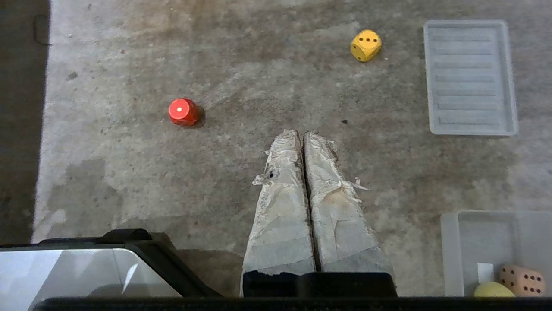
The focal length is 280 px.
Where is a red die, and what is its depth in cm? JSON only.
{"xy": [183, 112], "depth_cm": 61.2}
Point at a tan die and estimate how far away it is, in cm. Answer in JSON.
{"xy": [522, 280], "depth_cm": 52.0}
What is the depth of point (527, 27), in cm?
64.7
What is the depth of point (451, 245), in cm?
54.6
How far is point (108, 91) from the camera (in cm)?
68.7
